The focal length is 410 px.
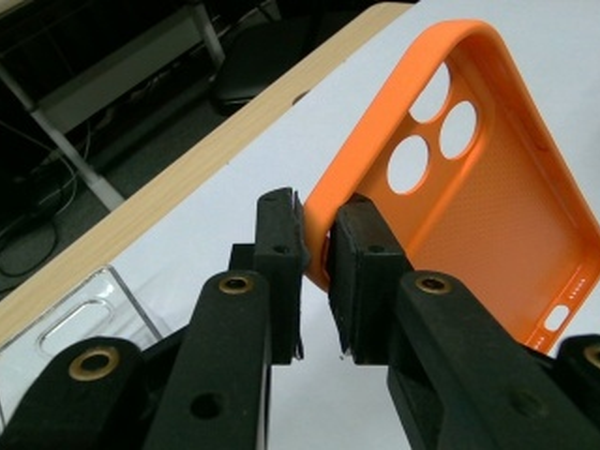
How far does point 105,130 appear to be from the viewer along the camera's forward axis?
6.234ft

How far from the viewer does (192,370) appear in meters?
0.052

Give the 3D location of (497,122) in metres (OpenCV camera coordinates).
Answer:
(0.054, -0.028, 0.112)

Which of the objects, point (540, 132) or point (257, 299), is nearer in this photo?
point (257, 299)

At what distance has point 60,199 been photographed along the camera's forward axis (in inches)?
64.03

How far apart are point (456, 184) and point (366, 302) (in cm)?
6.2

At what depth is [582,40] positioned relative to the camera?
416 mm

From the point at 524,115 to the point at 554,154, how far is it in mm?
22

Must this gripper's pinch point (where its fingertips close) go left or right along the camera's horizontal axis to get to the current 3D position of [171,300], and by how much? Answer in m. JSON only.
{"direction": "left", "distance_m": 0.115}

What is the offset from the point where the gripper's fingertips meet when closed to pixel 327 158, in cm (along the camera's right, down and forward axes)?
(2.0, -6.8, 29.2)

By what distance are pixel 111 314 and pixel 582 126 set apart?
40.5 centimetres

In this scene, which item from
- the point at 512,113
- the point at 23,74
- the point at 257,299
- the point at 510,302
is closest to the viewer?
the point at 257,299

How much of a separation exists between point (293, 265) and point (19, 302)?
1.496 feet

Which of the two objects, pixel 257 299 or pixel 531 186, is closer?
pixel 257 299

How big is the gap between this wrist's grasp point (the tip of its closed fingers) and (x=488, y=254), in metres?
0.072

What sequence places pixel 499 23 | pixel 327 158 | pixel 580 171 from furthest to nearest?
pixel 499 23 > pixel 327 158 > pixel 580 171

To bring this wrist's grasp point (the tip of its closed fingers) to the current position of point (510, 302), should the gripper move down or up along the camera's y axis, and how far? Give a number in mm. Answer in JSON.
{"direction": "down", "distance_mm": 31}

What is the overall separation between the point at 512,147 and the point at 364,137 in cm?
5.3

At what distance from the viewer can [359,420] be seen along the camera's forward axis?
0.244 meters

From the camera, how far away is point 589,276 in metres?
0.176

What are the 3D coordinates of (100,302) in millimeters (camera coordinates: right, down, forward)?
(-143, 56, 287)

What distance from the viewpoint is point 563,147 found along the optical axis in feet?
1.107

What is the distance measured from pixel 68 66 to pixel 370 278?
5.939 feet

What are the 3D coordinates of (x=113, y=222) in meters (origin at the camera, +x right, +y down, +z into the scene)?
(-0.215, -0.003, 0.461)

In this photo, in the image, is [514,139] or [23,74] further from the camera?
[23,74]

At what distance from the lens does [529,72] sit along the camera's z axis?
40.7 cm

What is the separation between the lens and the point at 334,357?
0.274m
